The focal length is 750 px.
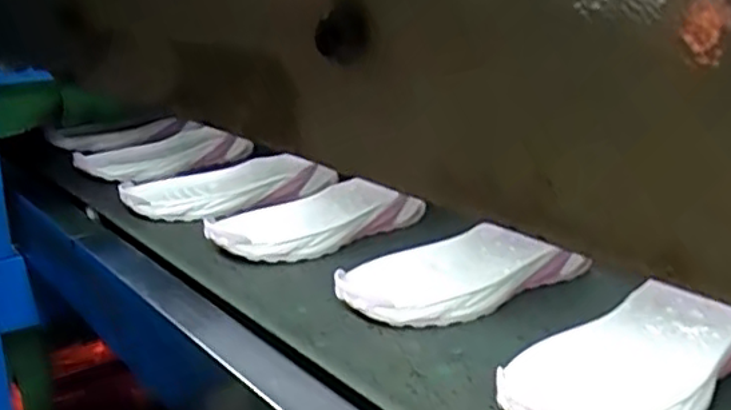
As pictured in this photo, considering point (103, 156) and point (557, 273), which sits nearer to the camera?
point (557, 273)

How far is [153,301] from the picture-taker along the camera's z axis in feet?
1.817

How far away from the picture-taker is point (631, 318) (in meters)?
0.507

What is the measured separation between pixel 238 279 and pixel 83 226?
0.594 ft

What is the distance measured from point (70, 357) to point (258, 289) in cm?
56.1

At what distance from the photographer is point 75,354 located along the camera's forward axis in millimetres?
1021

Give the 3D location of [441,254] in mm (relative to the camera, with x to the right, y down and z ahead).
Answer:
(61, 40, 601)

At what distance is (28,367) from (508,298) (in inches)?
28.35

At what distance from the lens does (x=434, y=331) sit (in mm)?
537

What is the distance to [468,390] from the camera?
1.549ft

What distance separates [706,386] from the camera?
1.454ft

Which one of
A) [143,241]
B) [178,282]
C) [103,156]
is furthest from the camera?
[103,156]

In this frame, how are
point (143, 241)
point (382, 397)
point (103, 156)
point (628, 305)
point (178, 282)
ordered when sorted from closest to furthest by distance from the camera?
1. point (382, 397)
2. point (628, 305)
3. point (178, 282)
4. point (143, 241)
5. point (103, 156)

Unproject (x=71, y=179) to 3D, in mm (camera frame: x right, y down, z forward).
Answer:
(-289, -25, 730)

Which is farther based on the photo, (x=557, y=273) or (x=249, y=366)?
(x=557, y=273)

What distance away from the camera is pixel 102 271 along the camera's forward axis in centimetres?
61.0

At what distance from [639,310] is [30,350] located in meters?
0.792

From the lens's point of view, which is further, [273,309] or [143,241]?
[143,241]

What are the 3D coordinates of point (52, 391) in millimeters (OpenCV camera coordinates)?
(-443, 265, 1055)

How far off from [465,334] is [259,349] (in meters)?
0.148

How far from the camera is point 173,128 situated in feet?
2.515

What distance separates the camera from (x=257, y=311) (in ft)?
1.790

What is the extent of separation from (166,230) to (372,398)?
29.3 centimetres
